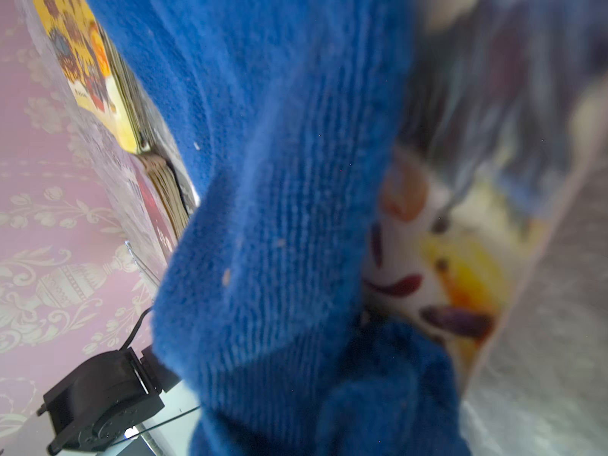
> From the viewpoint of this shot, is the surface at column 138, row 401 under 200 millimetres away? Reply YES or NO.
NO
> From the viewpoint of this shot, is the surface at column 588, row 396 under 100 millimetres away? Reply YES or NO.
YES
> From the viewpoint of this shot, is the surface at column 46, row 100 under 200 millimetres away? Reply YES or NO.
NO
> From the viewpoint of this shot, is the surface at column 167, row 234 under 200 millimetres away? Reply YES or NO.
NO
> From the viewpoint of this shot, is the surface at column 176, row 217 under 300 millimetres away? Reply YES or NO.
YES
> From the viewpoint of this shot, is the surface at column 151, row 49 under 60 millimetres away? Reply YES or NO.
NO
